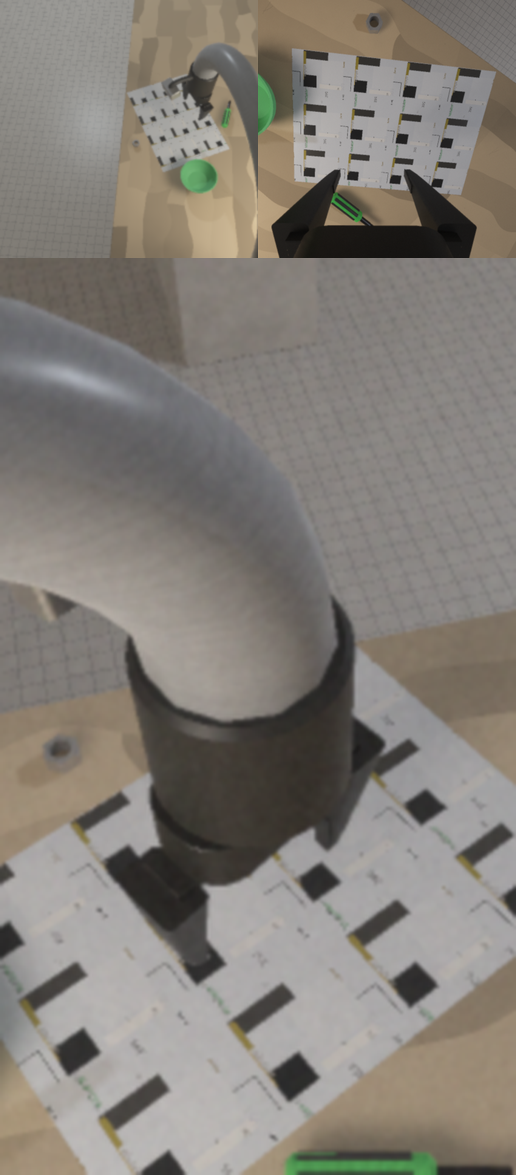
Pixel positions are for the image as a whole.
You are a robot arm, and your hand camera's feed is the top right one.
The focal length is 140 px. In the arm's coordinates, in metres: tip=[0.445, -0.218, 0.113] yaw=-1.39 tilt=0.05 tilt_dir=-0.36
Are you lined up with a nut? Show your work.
Nut: pixel (375, 18)
Going straight down, the gripper lands at: (370, 149)
Error right in the image: about 0.008 m
Error up in the image: about 0.185 m
Image right, in the arm's axes = (cos(yaw), sin(yaw)) = (cos(-1.39), sin(-1.39)) = (0.180, -0.984)
Image up, in the arm's axes = (-sin(yaw), cos(yaw)) = (0.984, 0.180)
Move = error right * image right + error up * image up = 0.008 * (0.180, -0.984) + 0.185 * (0.984, 0.180) = (0.183, 0.025) m
New position = tip + move = (0.445, -0.218) + (0.183, 0.025) = (0.628, -0.193) m
Distance to move = sqrt(0.183^2 + 0.025^2) = 0.185 m
Lined up (within 0.02 m)? 0.185 >= 0.02, so no
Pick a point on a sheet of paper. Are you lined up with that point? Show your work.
Sheet of paper: pixel (385, 120)
Going straight down, the gripper lands at: (370, 149)
Error right in the image: about 0.023 m
Error up in the image: about 0.050 m
Image right, in the arm's axes = (cos(yaw), sin(yaw)) = (cos(-1.39), sin(-1.39)) = (0.180, -0.984)
Image up, in the arm's axes = (-sin(yaw), cos(yaw)) = (0.984, 0.180)
Move = error right * image right + error up * image up = 0.023 * (0.180, -0.984) + 0.050 * (0.984, 0.180) = (0.053, -0.014) m
New position = tip + move = (0.445, -0.218) + (0.053, -0.014) = (0.498, -0.232) m
Distance to move = sqrt(0.053^2 + (-0.014)^2) = 0.055 m
Lined up (within 0.02 m)? 0.055 >= 0.02, so no
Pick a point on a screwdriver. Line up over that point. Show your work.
Screwdriver: pixel (348, 209)
Going straight down, the gripper lands at: (370, 149)
Error right in the image: about -0.039 m
Error up in the image: about -0.099 m
Image right, in the arm's axes = (cos(yaw), sin(yaw)) = (cos(-1.39), sin(-1.39)) = (0.180, -0.984)
Image up, in the arm's axes = (-sin(yaw), cos(yaw)) = (0.984, 0.180)
Move = error right * image right + error up * image up = -0.039 * (0.180, -0.984) + (-0.099) * (0.984, 0.180) = (-0.104, 0.021) m
New position = tip + move = (0.445, -0.218) + (-0.104, 0.021) = (0.341, -0.197) m
Distance to move = sqrt((-0.104)^2 + 0.021^2) = 0.106 m
Lined up before moving (within 0.02 m)? 0.106 >= 0.02, so no
